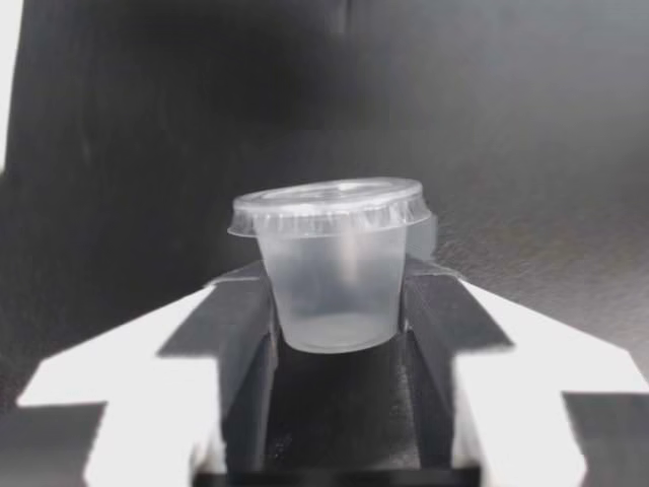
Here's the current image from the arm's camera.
Depth to the point at (x=279, y=101), please. (Unit: cm) Number only.
17.2
Is it the case that the point at (x=8, y=64) is closer to the camera than the point at (x=623, y=210)? (yes/no)
yes
Guess how far the point at (x=383, y=102) is from the lens. (Unit: cm) Number only.
17.9
how far away is the point at (x=630, y=152) from the camera in this shot
(Unit: cm) Number only.
19.6
Tell me how far into the scene the point at (x=14, y=275) sits, measured from the camera. (Unit: cm) Number only.
15.2
